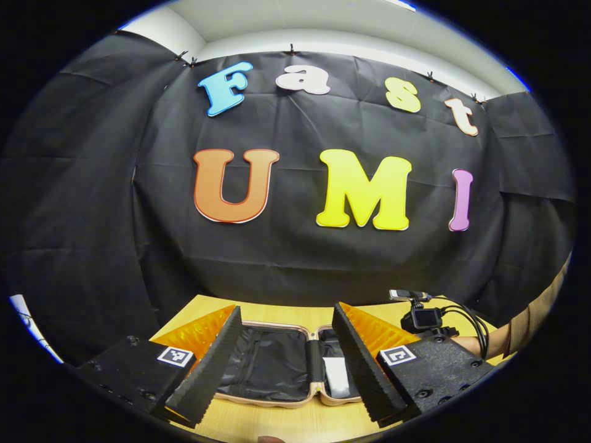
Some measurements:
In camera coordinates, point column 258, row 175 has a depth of 625 mm.
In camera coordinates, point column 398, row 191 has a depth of 616 mm.
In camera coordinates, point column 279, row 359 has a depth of 343 mm.
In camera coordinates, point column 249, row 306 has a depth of 640 mm.
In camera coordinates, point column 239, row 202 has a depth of 627 mm.
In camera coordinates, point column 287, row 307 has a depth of 659 mm.
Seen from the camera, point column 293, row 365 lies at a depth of 322 mm.
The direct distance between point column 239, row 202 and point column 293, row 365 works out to 559 mm.
